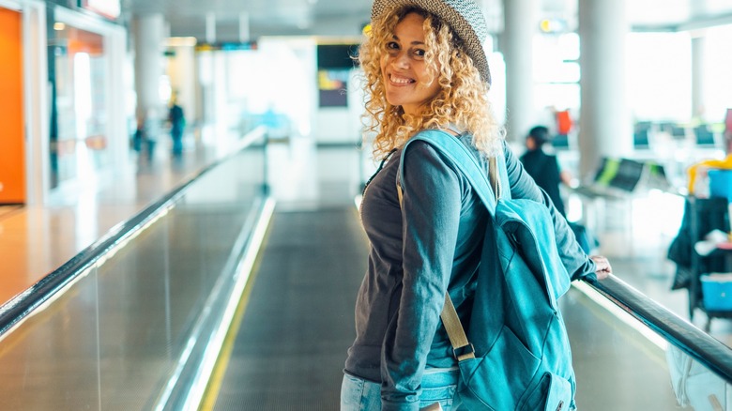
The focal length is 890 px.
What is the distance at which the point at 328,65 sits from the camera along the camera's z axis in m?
29.7

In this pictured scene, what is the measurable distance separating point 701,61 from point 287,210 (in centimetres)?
2335

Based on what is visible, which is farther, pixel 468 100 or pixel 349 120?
pixel 349 120

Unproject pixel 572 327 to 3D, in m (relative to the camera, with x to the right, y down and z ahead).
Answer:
(0.87, 0.51, 3.73)

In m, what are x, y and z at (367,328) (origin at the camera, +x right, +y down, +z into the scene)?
(0.00, 0.24, 1.76)

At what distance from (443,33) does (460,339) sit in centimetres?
61

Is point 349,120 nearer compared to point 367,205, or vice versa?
point 367,205

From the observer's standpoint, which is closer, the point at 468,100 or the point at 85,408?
the point at 468,100

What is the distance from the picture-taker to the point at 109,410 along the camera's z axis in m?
3.36

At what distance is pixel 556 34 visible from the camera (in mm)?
27109

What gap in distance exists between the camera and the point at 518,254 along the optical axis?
1.71 metres

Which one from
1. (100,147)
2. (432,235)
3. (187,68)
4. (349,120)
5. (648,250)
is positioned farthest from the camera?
(187,68)

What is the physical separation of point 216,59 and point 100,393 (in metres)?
31.5

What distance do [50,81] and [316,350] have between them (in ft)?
22.6

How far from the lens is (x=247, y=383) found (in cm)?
584

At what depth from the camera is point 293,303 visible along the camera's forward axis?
8.08 metres

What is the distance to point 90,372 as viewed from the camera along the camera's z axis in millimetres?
3158

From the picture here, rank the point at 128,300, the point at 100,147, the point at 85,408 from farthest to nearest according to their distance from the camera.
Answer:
the point at 100,147, the point at 128,300, the point at 85,408

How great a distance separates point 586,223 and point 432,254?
34.2ft

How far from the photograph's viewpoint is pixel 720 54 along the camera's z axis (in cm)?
3222

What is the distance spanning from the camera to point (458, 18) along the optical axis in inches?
69.9

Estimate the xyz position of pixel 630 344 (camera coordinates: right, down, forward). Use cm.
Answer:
(86, 45, 289)

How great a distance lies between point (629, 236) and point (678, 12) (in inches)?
750
